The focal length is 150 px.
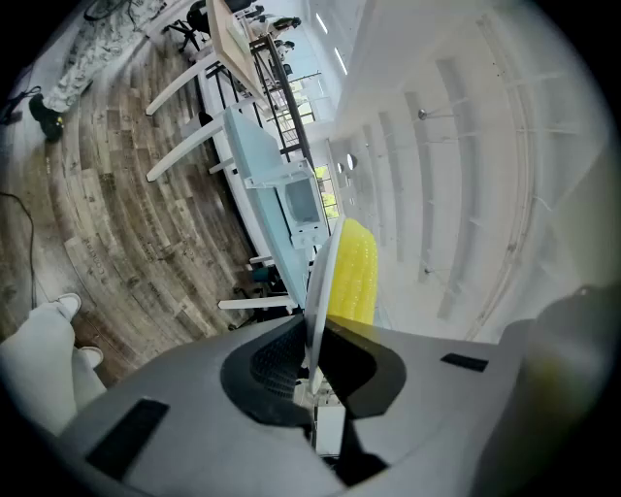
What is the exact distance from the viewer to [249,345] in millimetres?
64

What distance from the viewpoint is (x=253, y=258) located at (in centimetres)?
168.5

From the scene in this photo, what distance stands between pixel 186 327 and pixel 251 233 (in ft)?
4.09

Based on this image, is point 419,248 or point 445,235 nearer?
point 445,235

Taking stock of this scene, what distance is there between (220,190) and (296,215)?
3.321 ft

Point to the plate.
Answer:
(320, 281)

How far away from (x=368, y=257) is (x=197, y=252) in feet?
4.25

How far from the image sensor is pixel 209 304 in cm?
99.8

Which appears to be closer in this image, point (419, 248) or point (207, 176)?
point (207, 176)

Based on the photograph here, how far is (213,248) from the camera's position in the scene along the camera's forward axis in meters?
1.20

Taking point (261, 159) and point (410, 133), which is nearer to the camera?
point (261, 159)

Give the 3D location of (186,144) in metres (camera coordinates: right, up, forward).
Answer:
(-0.647, 0.536, 0.545)

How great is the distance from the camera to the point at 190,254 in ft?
3.08

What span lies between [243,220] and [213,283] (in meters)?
0.86

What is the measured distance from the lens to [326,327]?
0.08m

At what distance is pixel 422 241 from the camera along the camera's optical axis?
3.78 meters

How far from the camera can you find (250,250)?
1.77 meters

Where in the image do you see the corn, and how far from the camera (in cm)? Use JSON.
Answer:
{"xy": [352, 268], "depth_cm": 10.9}

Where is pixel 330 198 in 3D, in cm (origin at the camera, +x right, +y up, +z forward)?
(98.1, 218.5, 661.6)
